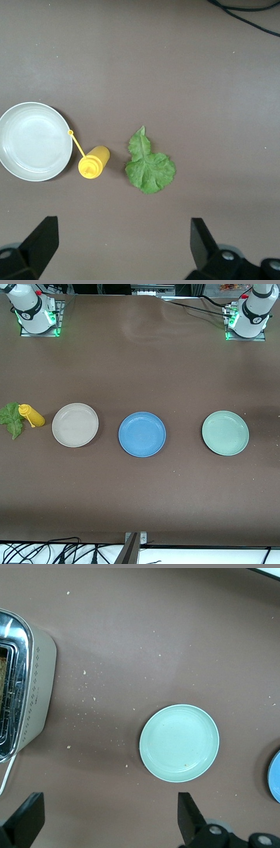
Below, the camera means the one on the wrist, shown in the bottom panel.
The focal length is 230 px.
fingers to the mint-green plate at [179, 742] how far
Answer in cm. 43.0
